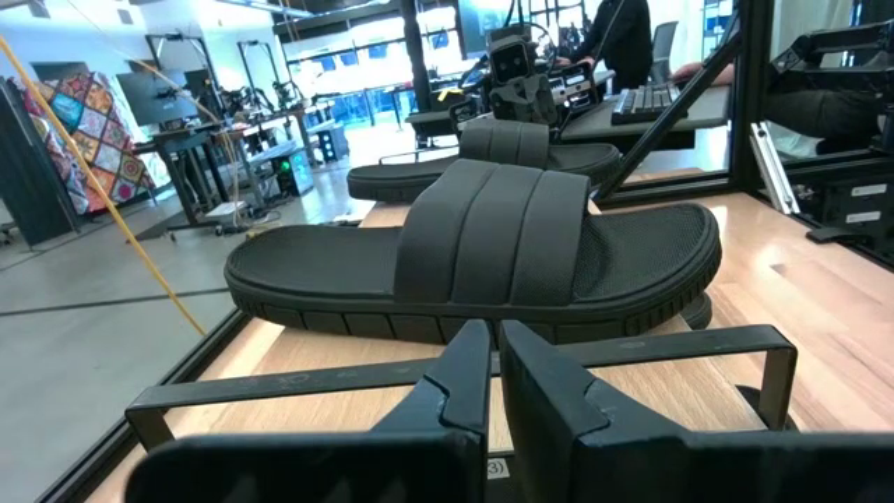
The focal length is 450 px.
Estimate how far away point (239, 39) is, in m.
4.845
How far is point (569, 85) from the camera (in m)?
0.583
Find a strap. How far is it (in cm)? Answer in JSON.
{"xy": [507, 141], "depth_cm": 37.1}
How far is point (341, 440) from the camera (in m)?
0.035
